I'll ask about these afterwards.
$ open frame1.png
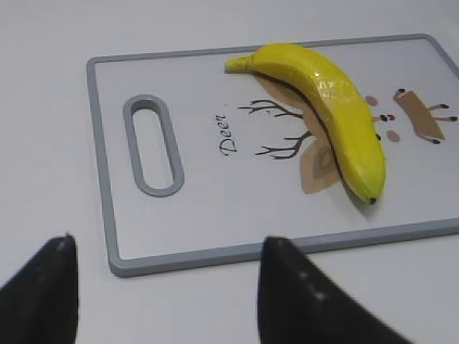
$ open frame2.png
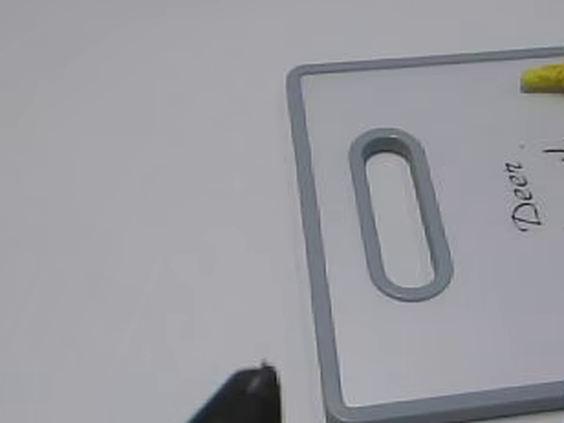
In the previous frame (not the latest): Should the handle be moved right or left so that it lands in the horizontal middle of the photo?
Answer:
right
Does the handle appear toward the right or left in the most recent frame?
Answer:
right
